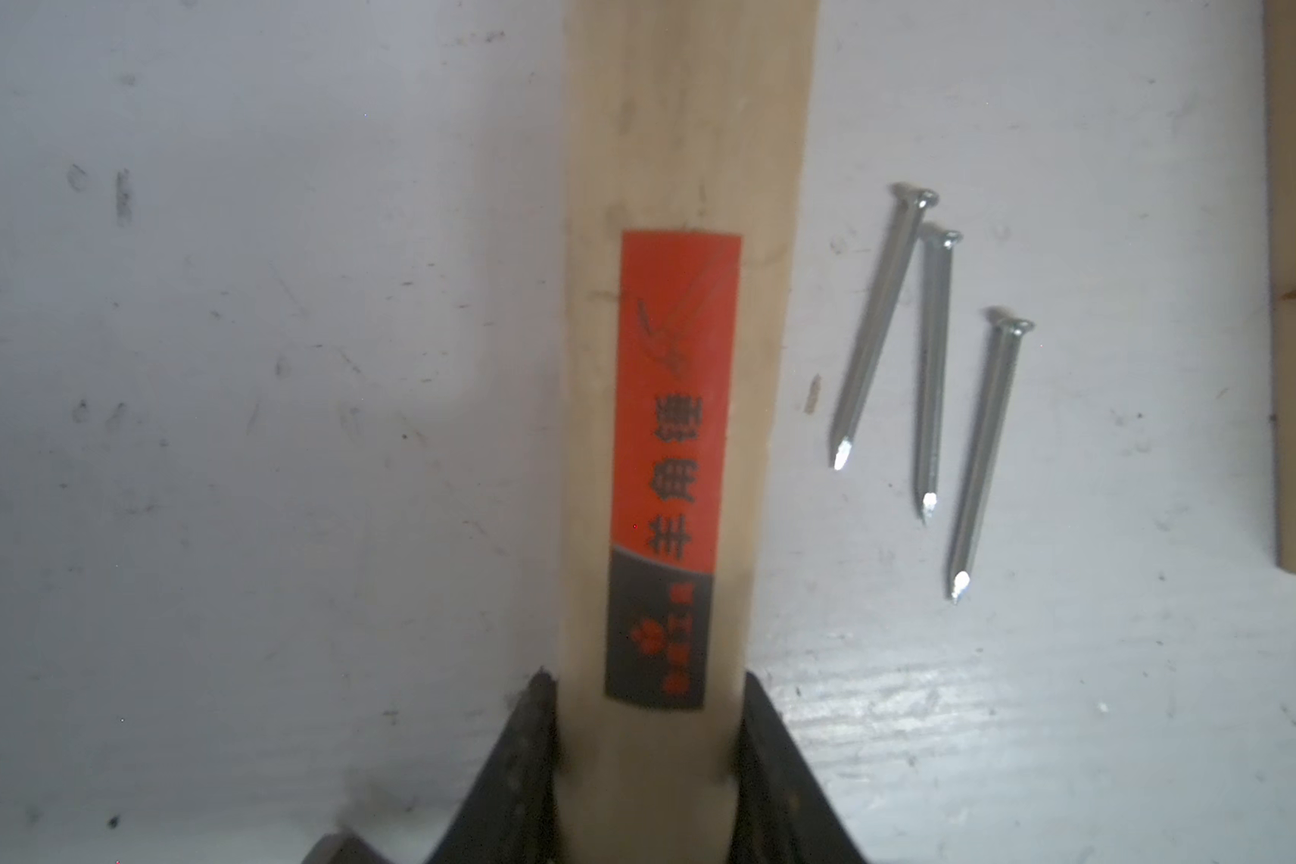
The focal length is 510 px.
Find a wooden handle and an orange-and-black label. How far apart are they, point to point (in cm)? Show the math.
Wooden handle: pixel (691, 40), depth ≈ 6.2 cm
Orange-and-black label: pixel (680, 267), depth ≈ 6.5 cm
Difference in the image plane ≈ 2.5 cm
Depth difference = 6.5 - 6.2 = 0.3 cm
Distance = √(difference in the image plane² + depth difference²) = √(2.5² + 0.3²) = 2.5 cm
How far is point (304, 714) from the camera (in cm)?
11.0
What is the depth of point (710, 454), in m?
0.07
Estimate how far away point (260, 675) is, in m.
0.11
